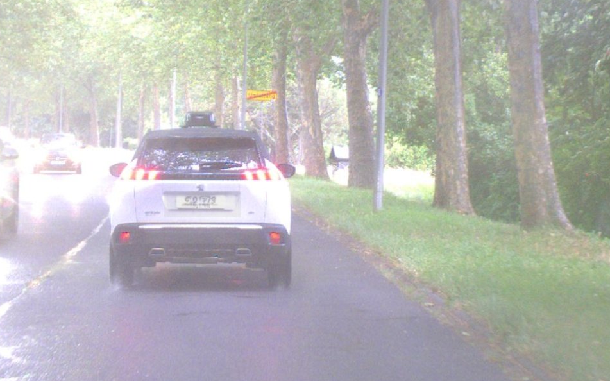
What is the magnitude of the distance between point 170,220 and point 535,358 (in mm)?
6452

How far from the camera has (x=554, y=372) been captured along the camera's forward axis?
13.5 metres

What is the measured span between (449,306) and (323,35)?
54.2m

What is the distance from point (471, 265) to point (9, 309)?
6122 millimetres

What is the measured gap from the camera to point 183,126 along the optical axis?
2072 centimetres

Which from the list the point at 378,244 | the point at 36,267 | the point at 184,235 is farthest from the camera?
the point at 378,244

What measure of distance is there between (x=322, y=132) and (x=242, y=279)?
5052cm

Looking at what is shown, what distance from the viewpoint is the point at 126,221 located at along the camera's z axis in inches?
799

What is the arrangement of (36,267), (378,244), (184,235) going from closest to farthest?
(184,235) < (36,267) < (378,244)

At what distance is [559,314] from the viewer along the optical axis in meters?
15.9

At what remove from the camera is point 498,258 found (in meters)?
23.2

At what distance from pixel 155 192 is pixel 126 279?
0.85 m

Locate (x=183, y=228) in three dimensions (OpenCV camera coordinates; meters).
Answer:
(-1.11, 0.34, 20.15)

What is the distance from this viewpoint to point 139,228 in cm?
2024

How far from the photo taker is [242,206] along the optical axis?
797 inches

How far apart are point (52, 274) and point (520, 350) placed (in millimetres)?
8618

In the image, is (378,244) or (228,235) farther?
(378,244)

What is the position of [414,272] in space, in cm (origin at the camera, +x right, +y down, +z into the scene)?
(112, 84, 2272)

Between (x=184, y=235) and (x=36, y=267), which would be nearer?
(x=184, y=235)

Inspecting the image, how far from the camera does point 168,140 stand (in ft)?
66.8

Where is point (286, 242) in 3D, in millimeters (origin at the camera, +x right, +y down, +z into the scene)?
(-172, 471, 20245)

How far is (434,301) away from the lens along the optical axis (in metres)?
19.4
